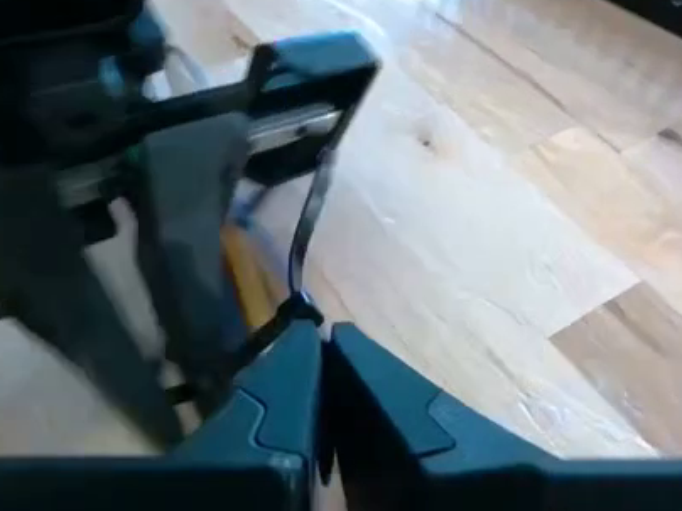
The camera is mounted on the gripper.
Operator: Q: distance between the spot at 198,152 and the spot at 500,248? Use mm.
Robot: 116 mm
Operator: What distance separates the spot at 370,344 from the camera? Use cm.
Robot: 9.2 cm
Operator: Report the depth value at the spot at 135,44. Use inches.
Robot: 4.9 in
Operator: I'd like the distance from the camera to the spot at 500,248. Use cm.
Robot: 19.9 cm
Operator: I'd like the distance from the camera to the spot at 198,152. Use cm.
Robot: 12.9 cm
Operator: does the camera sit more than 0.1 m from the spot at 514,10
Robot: yes
